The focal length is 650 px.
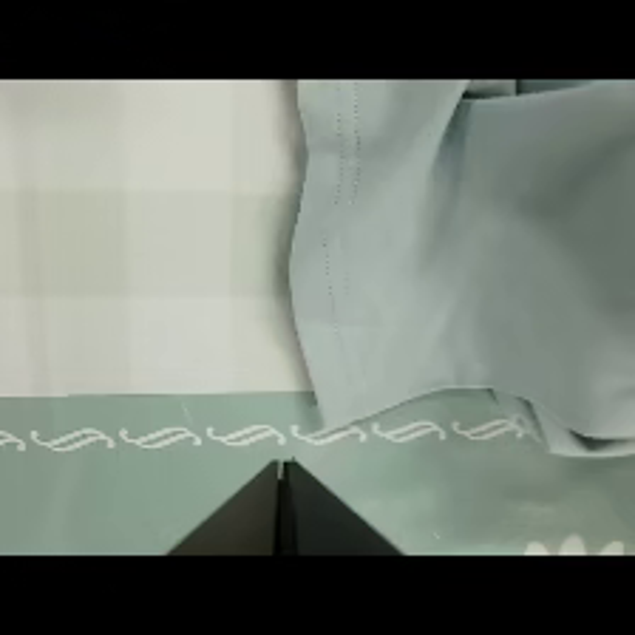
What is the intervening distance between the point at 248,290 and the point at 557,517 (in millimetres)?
190

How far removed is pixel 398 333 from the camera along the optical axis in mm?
282

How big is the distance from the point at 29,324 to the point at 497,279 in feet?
0.650

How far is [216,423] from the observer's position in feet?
0.927

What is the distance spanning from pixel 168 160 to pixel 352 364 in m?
0.113

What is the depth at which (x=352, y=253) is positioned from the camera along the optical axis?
27.0cm

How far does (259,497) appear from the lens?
0.537 feet

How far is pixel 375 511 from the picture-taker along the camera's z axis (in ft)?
0.996

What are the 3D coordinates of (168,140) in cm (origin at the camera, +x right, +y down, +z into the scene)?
(-4.1, -8.2, 25.0)

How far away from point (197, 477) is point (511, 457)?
0.486 feet

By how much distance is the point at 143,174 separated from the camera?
0.827ft

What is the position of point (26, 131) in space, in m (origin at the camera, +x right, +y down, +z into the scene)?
(-0.093, -0.082, 0.242)

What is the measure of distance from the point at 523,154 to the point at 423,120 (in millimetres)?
44

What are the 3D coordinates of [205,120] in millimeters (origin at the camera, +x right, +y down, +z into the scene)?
(-27, -89, 249)

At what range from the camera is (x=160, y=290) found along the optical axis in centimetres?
26.5

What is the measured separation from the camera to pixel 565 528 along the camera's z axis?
0.322 metres

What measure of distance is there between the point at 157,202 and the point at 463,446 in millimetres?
175

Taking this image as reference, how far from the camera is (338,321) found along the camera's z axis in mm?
276
